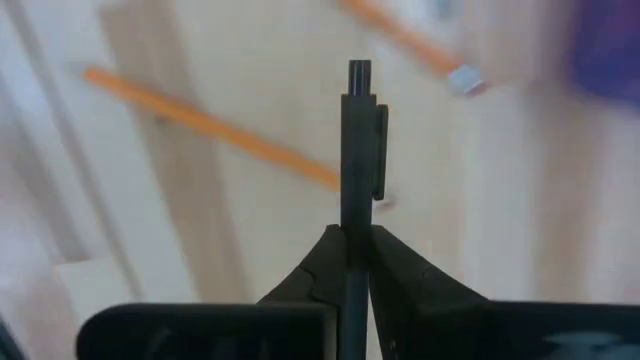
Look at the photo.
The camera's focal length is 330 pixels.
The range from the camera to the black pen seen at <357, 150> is 9.4 centimetres.
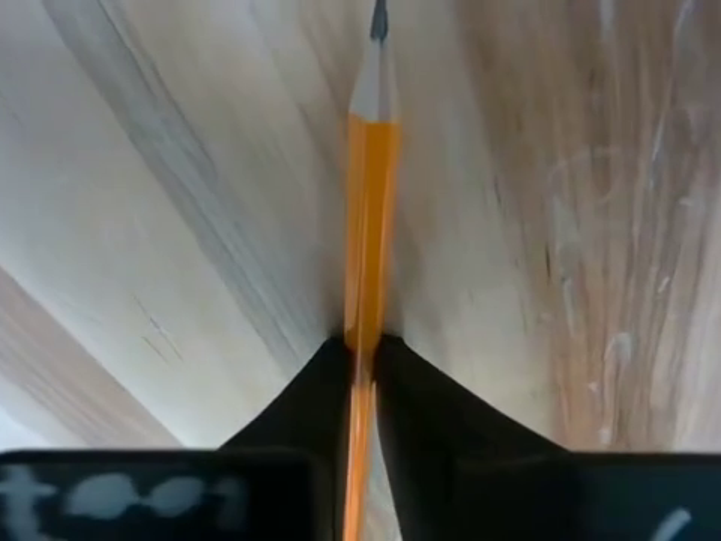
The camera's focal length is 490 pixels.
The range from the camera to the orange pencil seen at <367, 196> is 7.9 centimetres.
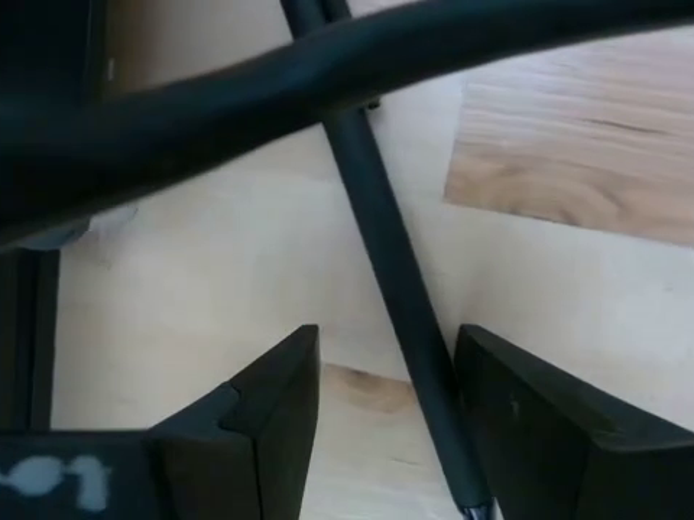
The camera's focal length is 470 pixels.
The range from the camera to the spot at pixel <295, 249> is 11.3 centimetres.
